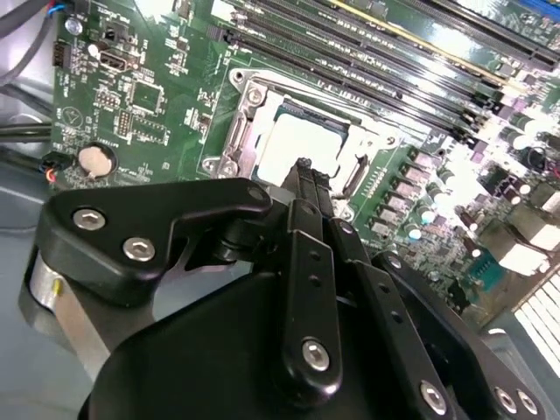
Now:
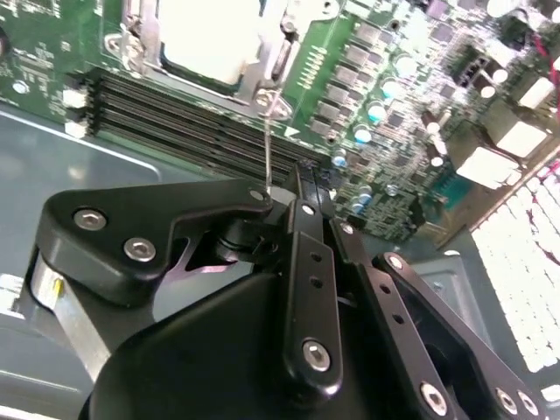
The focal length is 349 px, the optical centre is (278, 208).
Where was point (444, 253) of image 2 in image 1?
[489, 331]
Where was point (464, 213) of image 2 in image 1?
[502, 296]
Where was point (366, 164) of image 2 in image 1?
[413, 255]
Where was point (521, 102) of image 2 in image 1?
[542, 208]
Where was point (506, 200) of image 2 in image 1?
[541, 286]
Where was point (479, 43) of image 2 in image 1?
[504, 165]
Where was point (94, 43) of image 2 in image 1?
[193, 163]
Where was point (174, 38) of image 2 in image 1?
[267, 162]
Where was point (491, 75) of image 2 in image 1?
[518, 189]
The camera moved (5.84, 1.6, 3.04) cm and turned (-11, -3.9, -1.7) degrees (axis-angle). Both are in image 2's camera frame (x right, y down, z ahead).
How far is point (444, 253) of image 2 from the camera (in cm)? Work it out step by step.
Same point in image 1: (489, 331)
Lens distortion: small
Without the rotation = (489, 331) rotated by (11, 3.9, 1.7) degrees = (508, 270)
Disparity in x = 508 - 444 = 64 px
Pixels from centre = 508 - 278 = 230 px
Depth = (focal length * move right - pixels from centre * move ahead) / disparity = (349 * 5.84 - 230 * 3.04) / 64 = (2038.16 - 699.2) / 64 = 1338.96 / 64 = 20.9 cm
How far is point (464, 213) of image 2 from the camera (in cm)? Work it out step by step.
Same point in image 1: (502, 296)
Lens distortion: small
Without the rotation = (502, 296) rotated by (11, 3.9, 1.7) degrees = (527, 237)
Disparity in x = 527 - 464 = 63 px
Pixels from centre = 527 - 278 = 249 px
Depth = (focal length * move right - pixels from centre * move ahead) / disparity = (349 * 5.84 - 249 * 3.04) / 63 = (2038.16 - 756.96) / 63 = 1281.2 / 63 = 20.3 cm
